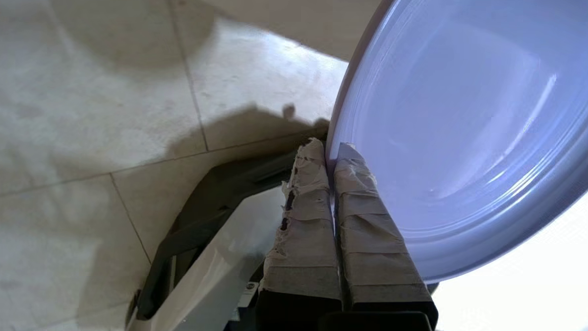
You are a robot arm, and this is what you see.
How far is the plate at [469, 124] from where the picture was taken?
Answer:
around 17.2 centimeters
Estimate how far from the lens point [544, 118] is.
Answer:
around 18.2 centimeters
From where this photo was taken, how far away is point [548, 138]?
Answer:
around 18.5 centimeters
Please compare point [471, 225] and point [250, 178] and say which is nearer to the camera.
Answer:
point [471, 225]
